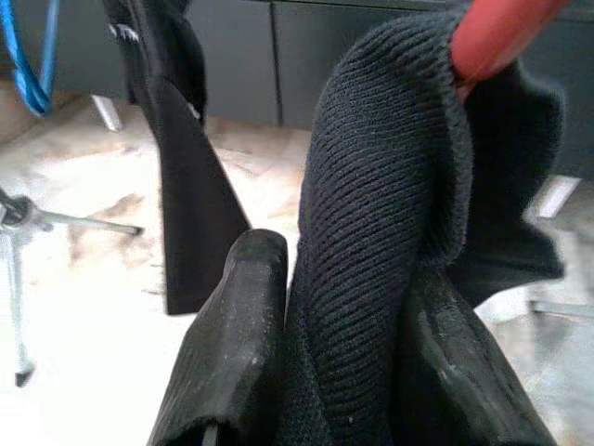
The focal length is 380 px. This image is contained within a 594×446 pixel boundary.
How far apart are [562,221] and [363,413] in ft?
3.843

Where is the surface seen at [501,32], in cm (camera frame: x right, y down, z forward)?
(2.9, -2.7, 5.4)

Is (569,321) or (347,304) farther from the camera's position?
(569,321)

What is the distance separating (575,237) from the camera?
0.961 meters

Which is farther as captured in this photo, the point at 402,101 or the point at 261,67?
the point at 261,67

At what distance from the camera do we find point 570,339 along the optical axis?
0.792 meters

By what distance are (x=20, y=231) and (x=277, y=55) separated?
64.8 centimetres

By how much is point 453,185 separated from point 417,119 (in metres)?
0.013

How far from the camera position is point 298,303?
0.067m

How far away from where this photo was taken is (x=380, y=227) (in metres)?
0.061

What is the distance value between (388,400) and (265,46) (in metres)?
0.901

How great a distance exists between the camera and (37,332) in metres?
0.862

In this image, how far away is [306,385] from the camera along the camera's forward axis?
6.1 cm

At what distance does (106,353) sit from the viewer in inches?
32.21

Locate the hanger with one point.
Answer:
(497,32)

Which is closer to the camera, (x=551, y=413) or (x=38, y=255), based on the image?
(x=551, y=413)

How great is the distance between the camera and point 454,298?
6.5 centimetres

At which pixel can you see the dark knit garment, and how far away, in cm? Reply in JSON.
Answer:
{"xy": [371, 215], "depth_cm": 6.1}

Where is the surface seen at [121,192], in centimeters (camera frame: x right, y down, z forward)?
(-55.2, -9.2, 116.9)
